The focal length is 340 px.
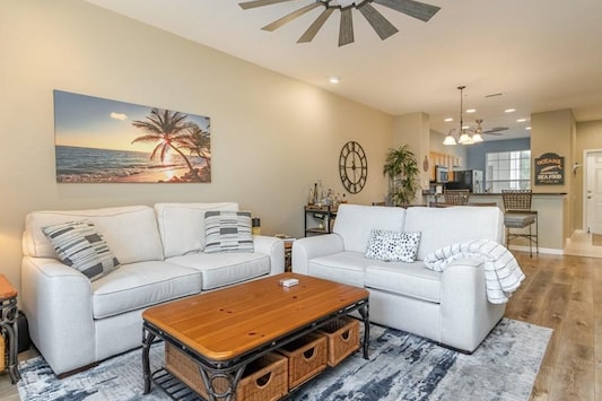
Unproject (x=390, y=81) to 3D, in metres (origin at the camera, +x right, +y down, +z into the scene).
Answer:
(1.26, -1.69, 4.94)

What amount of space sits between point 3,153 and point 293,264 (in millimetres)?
2491

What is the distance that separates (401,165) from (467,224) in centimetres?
390

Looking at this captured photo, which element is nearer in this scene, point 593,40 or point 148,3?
point 148,3

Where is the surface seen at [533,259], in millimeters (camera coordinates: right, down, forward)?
(3699, 938, 5682)

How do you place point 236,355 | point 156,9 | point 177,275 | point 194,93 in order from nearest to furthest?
point 236,355 → point 177,275 → point 156,9 → point 194,93

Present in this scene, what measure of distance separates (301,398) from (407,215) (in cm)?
207

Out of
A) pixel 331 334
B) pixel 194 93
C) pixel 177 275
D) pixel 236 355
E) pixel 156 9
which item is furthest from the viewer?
pixel 194 93

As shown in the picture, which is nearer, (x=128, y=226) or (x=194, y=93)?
(x=128, y=226)

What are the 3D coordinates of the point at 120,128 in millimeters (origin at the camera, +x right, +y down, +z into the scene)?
(-1642, -655, 2984)

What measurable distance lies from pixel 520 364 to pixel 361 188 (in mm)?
4209

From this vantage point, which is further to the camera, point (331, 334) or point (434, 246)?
point (434, 246)

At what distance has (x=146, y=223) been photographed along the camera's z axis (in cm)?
289

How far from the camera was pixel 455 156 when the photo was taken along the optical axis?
35.3 feet

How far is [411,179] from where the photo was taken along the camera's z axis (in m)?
6.68

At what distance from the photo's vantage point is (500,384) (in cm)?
202

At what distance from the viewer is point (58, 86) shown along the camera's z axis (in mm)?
2618

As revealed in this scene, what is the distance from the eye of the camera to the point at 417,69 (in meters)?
4.44

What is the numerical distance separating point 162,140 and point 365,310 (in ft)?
8.07

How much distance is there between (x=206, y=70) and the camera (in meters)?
3.66

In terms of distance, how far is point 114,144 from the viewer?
2.96m

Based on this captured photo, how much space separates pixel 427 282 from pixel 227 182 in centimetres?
240

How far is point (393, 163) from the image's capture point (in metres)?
6.81
